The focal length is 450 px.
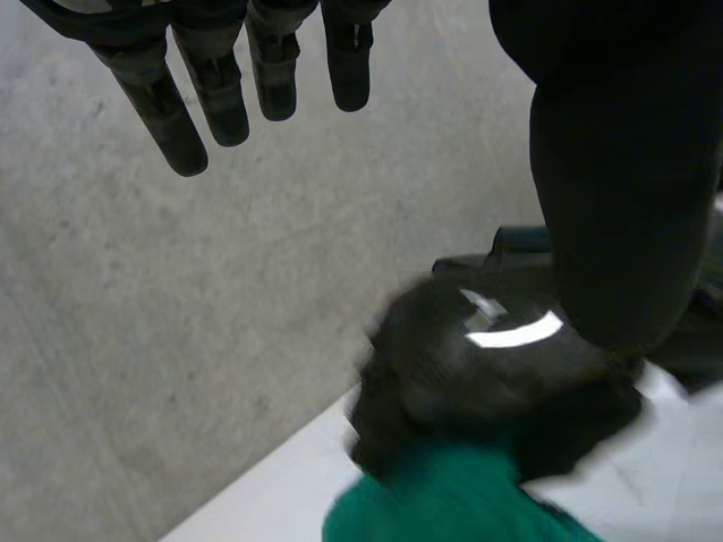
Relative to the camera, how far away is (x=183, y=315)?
2.138ft

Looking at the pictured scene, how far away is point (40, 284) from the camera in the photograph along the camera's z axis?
21.51 inches

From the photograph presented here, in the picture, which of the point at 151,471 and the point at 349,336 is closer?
the point at 151,471

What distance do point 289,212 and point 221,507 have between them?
18.90 inches

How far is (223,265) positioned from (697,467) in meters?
0.624

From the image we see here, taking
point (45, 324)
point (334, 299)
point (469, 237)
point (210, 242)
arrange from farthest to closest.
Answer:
point (469, 237)
point (334, 299)
point (210, 242)
point (45, 324)

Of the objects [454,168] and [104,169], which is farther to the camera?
[454,168]

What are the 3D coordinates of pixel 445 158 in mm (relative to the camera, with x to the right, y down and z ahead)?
(219, -293, 1157)

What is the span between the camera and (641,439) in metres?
0.381

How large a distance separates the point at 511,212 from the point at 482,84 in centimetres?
40.6

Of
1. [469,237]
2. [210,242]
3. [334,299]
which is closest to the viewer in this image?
[210,242]

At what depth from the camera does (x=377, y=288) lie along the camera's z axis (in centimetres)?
91.3

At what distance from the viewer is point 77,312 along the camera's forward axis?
0.566 metres

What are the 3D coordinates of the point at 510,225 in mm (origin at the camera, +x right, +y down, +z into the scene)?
(435, -134, 1299)

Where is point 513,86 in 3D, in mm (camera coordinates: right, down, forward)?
(514, -621, 1495)

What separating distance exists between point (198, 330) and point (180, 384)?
8.2cm

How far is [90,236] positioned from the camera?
59.3 cm

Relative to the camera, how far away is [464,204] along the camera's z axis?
3.831 feet

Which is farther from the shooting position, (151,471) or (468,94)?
(468,94)

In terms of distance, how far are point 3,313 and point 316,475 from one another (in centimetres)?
42.0

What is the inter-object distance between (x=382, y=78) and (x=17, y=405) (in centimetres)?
93.4

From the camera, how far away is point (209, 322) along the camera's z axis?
2.213ft

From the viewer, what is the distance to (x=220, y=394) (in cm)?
66.5
